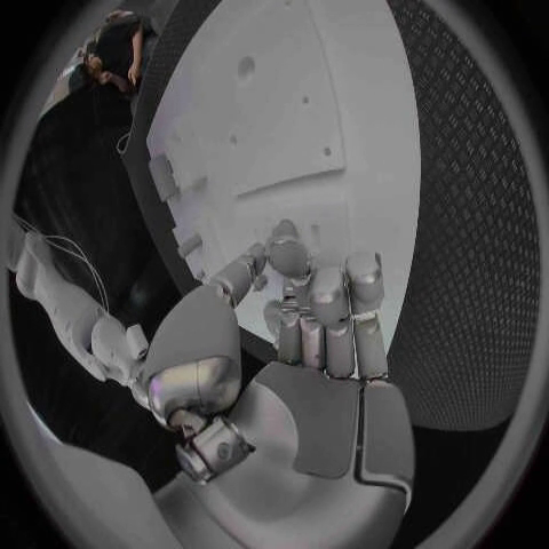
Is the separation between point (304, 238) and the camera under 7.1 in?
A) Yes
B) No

A

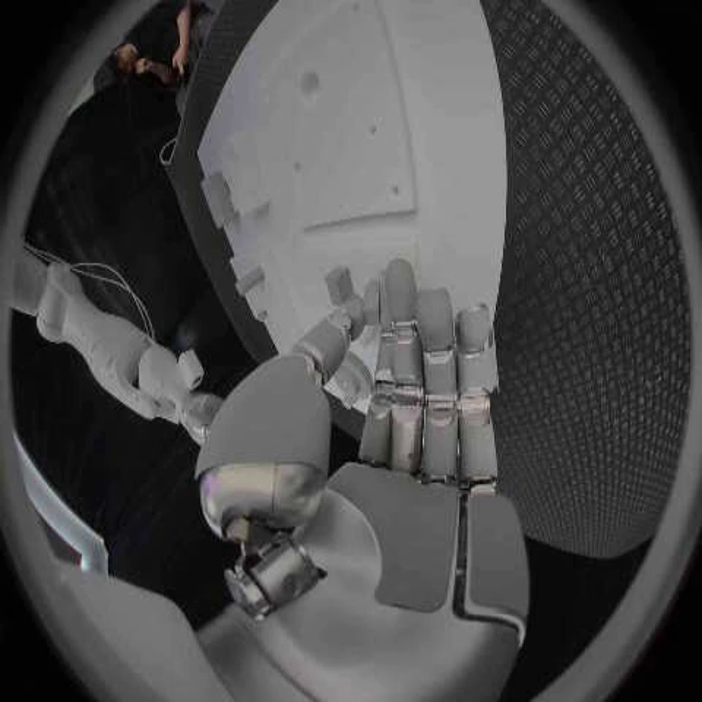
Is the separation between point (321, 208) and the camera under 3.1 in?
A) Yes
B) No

B

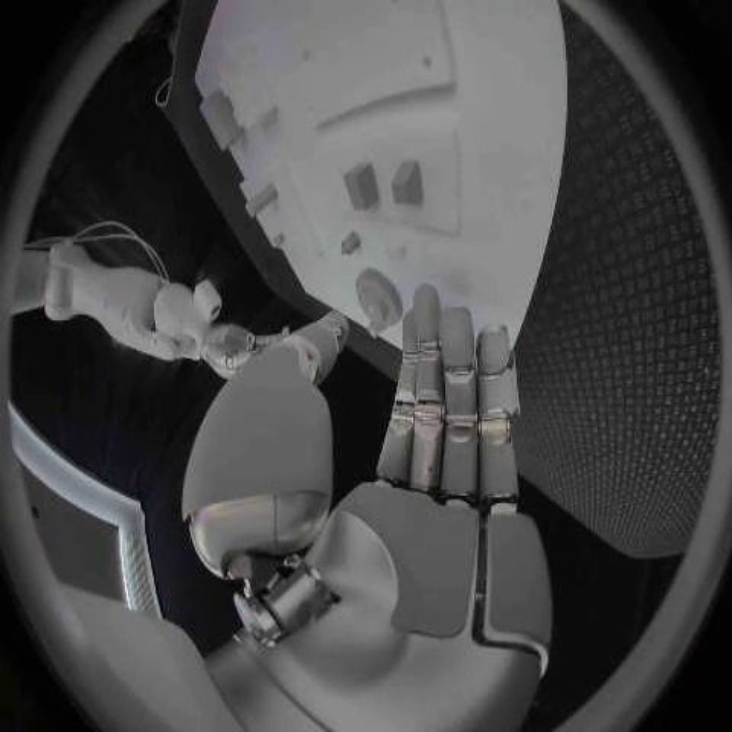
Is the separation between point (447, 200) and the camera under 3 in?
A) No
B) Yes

A

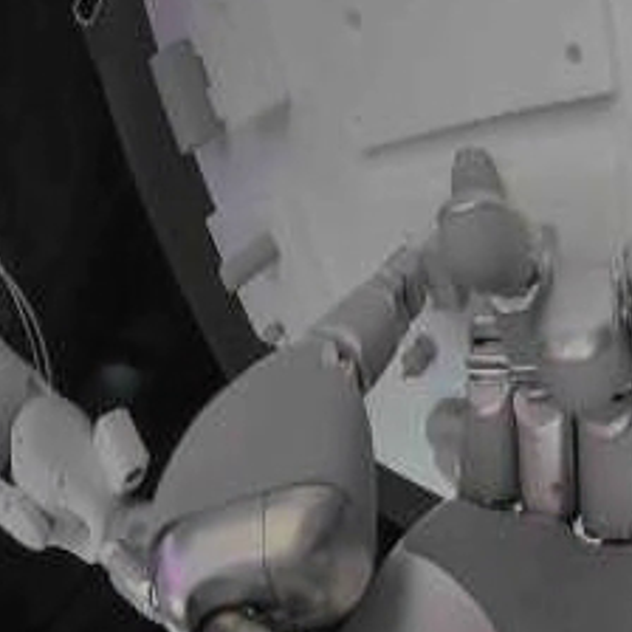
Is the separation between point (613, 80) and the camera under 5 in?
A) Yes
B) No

A

